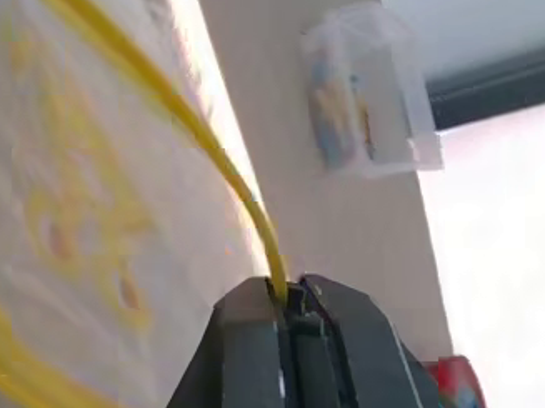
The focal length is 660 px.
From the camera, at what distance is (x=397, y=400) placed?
0.218 ft

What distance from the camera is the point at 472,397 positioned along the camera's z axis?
44.3 centimetres

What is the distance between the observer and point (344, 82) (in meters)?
0.427

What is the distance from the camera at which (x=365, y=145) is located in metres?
0.433

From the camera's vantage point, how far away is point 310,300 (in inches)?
3.41

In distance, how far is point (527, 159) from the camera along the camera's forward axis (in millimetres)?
827
